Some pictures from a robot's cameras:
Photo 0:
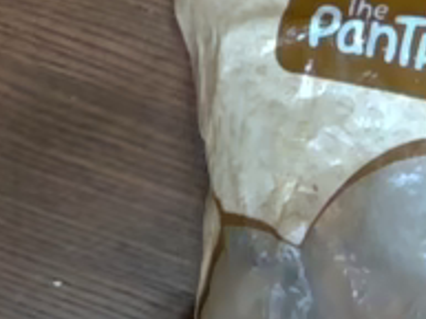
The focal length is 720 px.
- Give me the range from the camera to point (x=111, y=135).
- 0.253 metres
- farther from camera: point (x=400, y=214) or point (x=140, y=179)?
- point (x=140, y=179)
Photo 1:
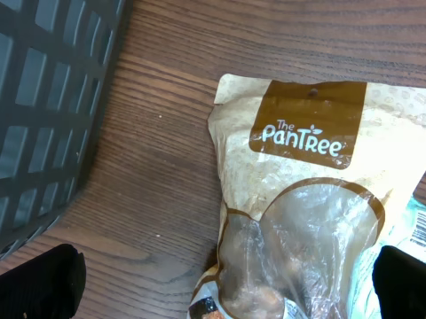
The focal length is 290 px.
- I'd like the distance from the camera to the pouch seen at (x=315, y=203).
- 0.189 metres
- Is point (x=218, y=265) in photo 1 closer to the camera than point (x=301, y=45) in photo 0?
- no
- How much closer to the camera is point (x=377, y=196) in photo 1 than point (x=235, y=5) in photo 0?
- 0.035 metres
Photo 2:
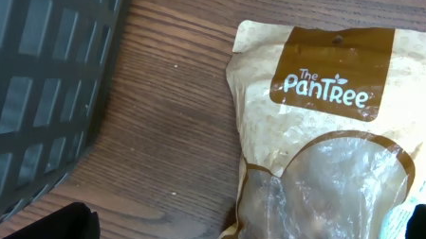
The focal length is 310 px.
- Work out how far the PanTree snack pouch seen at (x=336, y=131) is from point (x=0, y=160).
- 0.178 metres
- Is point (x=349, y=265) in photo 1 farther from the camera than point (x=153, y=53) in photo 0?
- no
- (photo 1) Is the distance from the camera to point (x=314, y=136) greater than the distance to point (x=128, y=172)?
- no
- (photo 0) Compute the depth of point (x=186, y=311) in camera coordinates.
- 0.260 metres
